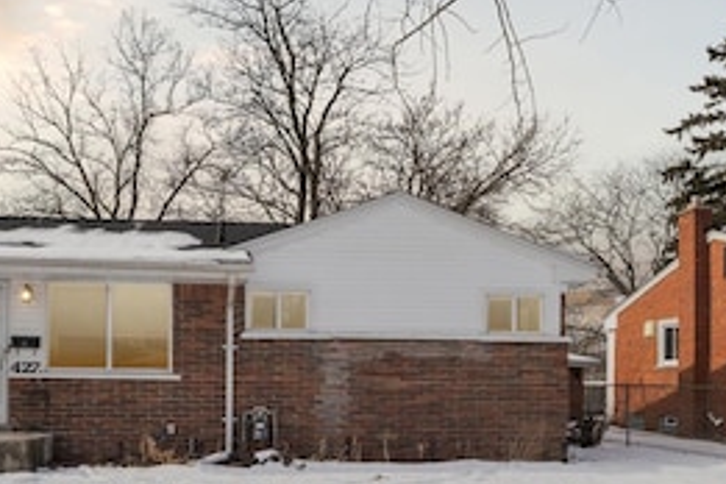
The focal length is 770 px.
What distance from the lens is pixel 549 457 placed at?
12432mm

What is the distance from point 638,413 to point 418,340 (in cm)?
1202

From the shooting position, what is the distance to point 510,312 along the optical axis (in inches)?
503

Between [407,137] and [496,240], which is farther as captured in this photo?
[407,137]

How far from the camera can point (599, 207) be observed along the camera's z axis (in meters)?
39.7

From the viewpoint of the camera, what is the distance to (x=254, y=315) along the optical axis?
11917mm

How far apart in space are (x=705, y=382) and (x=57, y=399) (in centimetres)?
1503

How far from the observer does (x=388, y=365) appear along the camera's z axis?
1214 cm

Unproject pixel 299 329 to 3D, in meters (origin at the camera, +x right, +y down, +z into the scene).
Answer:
(-1.03, 1.39, 11.99)

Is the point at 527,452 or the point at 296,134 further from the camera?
the point at 296,134

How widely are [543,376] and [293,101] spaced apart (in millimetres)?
16850

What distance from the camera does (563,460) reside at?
12.5 meters

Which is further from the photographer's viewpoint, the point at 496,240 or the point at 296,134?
the point at 296,134

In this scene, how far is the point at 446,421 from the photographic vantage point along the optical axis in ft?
40.0

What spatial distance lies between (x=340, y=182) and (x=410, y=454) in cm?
1653

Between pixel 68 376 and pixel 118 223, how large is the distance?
401 cm

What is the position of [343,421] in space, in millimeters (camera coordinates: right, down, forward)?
(-322, 2821, 11857)

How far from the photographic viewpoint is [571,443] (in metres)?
15.6

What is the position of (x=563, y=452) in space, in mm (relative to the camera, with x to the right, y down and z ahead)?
(3193, 3423, 12553)

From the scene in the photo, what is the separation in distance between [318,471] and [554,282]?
5.11m

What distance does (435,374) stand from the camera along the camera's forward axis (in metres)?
12.3
